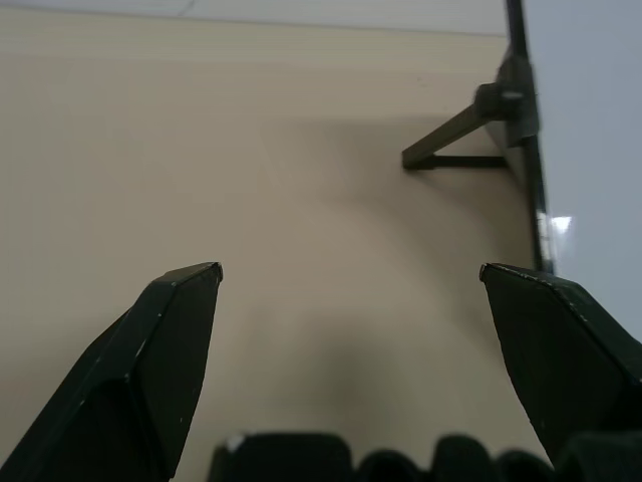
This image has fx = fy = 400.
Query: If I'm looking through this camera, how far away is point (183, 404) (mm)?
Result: It's roughly 73 mm from the lens.
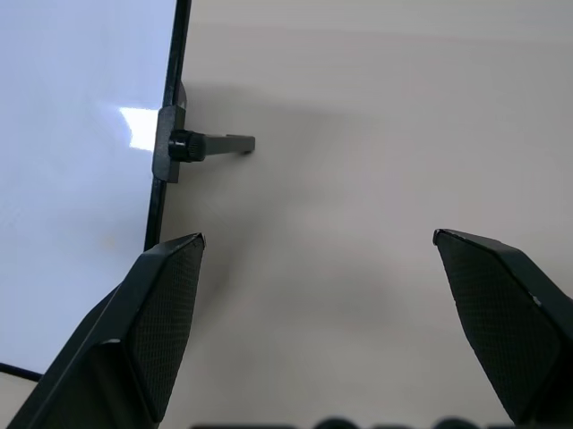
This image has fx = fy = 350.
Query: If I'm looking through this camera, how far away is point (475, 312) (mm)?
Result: It's roughly 82 mm from the lens.
